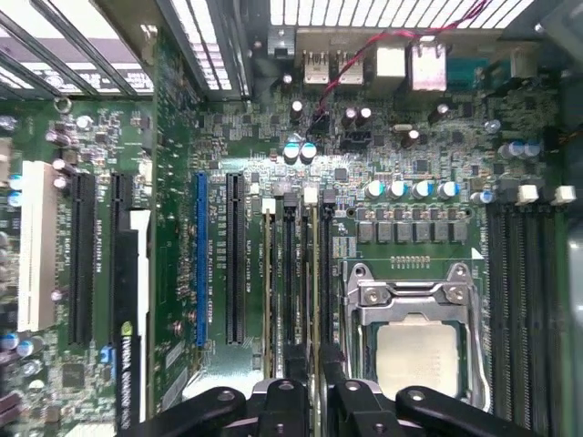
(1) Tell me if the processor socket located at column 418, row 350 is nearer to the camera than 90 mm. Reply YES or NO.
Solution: NO.
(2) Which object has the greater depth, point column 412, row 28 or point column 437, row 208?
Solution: Point column 437, row 208.
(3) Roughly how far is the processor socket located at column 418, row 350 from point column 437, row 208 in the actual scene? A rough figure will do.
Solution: 78 mm.
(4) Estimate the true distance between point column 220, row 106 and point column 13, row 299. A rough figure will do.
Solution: 152 mm.
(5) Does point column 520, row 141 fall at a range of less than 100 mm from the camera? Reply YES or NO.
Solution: NO.
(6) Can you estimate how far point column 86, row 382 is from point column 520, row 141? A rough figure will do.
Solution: 276 mm.
